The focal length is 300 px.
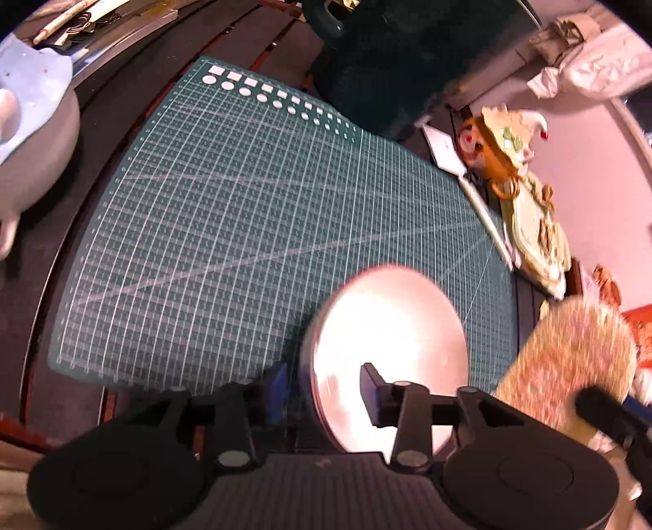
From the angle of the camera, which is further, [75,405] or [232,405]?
[75,405]

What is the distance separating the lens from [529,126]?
11.30 inches

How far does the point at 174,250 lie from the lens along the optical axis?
0.173 metres

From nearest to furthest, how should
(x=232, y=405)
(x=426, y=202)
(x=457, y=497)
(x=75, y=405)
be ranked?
(x=457, y=497) → (x=232, y=405) → (x=75, y=405) → (x=426, y=202)

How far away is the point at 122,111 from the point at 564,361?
337 millimetres

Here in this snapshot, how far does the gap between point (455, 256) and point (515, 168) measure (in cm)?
18.3

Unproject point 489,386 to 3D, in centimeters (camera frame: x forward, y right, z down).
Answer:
(28.9, 18.3, 9.8)

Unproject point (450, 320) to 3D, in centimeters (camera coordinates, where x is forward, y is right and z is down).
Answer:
(16.8, 7.5, 1.4)

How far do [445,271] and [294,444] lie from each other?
0.216 meters

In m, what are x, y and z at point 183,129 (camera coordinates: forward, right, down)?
(0.189, -0.109, -0.131)

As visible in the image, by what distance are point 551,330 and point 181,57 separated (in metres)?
0.366

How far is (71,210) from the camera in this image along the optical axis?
0.142m

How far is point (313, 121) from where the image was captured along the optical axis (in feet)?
0.827

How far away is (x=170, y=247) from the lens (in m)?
0.172

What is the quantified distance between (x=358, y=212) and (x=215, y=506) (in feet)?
0.792

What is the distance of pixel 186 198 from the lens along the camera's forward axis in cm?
18.3

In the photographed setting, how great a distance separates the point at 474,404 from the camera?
80 mm

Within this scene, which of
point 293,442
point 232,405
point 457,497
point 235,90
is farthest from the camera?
point 235,90

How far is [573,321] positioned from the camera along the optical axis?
10.9cm

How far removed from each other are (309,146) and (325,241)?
0.093m

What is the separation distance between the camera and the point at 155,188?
17.3 cm

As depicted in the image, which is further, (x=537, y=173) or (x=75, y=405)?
(x=537, y=173)

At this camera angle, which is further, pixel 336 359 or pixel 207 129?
pixel 207 129
